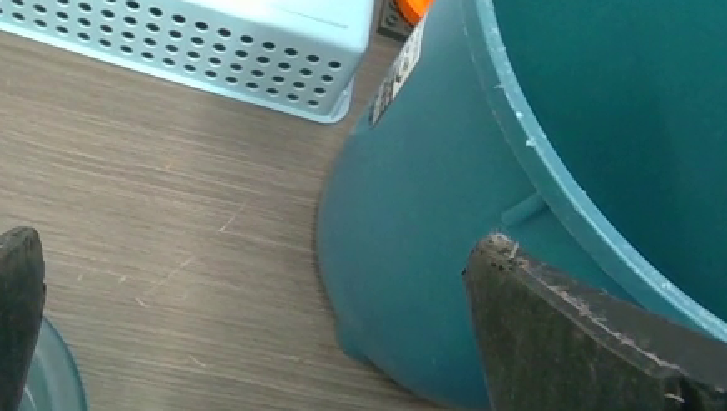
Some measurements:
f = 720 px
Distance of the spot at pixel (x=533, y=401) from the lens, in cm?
around 12.1 centimeters
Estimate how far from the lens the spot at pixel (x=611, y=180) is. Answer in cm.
around 46.9 centimeters
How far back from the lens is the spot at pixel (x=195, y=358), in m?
around 0.425 meters
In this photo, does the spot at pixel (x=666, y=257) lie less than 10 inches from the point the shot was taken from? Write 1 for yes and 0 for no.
0
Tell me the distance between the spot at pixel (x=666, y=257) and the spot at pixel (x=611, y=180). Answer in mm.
around 55 millimeters
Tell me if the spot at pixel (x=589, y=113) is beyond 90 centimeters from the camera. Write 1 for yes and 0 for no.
0
